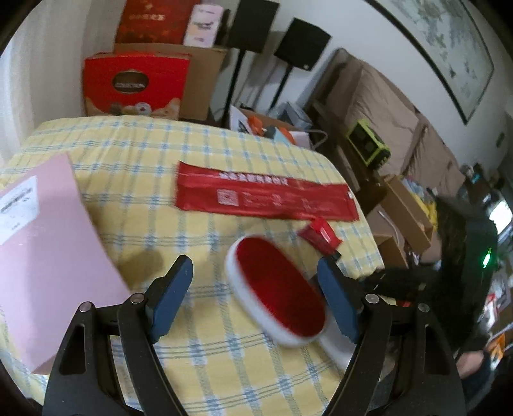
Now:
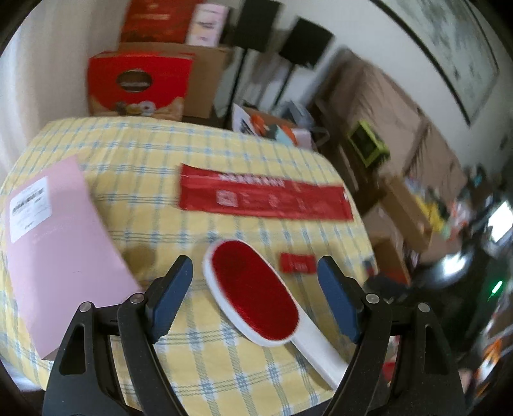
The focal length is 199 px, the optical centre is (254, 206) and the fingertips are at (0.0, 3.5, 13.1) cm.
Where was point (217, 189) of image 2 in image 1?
[217, 188]
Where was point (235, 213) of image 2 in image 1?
[236, 213]
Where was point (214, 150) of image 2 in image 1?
[213, 148]
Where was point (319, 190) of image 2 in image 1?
[323, 188]
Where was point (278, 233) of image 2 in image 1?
[282, 233]
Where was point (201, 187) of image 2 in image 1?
[200, 185]
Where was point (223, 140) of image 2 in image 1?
[222, 139]
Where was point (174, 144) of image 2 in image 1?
[170, 142]
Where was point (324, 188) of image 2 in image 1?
[328, 187]
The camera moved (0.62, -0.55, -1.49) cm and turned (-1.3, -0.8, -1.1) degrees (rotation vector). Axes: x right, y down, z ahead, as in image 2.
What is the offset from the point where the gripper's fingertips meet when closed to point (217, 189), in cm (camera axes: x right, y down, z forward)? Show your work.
In image 1: (217, 188)
Lens distortion: small
With the camera's turn undone = (217, 188) rotated by (1.3, 0.8, 1.1) degrees = (220, 183)
Parallax in y = 183 - 189 = -6 px, too small to triangulate
Depth by eye ≈ 22.9 cm
Right of the camera = (x - centre x) · depth / focal length = (217 - 254) · 22.9 / 199 = -4.3 cm
Down from the camera = (y - centre y) · depth / focal length = (189 - 206) · 22.9 / 199 = -2.0 cm
From the fingertips = (right, down, depth) - fingertips = (-4.3, -2.0, 22.9) - (0.0, 3.5, 13.1) = (-4.3, -5.5, 9.8) cm
Between the fingers? no
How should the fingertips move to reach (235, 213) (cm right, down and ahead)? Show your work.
In image 1: (236, 213)
Lens distortion: small
With the camera's turn undone = (236, 213) rotated by (1.3, 0.8, 1.1) degrees = (239, 208)
Parallax in y = 208 - 213 = -5 px, too small to triangulate
Depth by eye ≈ 22.1 cm
Right of the camera = (x - centre x) · depth / focal length = (235 - 254) · 22.1 / 199 = -2.1 cm
Down from the camera = (y - centre y) · depth / focal length = (213 - 206) · 22.1 / 199 = 0.8 cm
From the fingertips = (right, down, depth) - fingertips = (-2.1, 0.8, 22.1) - (0.0, 3.5, 13.1) = (-2.1, -2.7, 9.0) cm
Between the fingers? no
